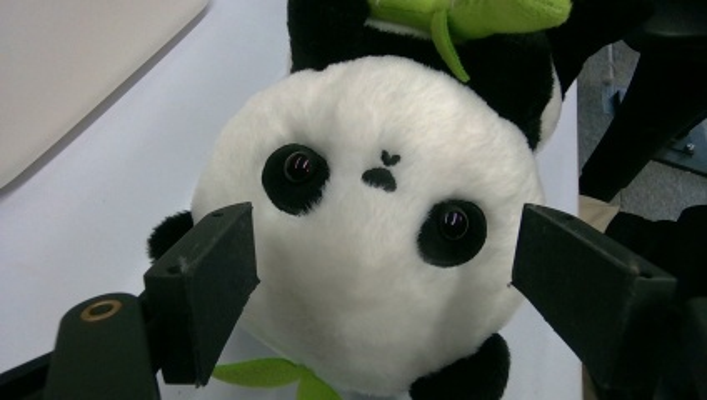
At what distance from the camera does point (631,377) appear? (in metres) Just the number.
0.059
Kindly provide the distance between point (459,290) and point (631,377). (in metres) Just the number.
0.057
In this picture, how far from the camera is point (9,230)? (in metres) Just the number.
0.191
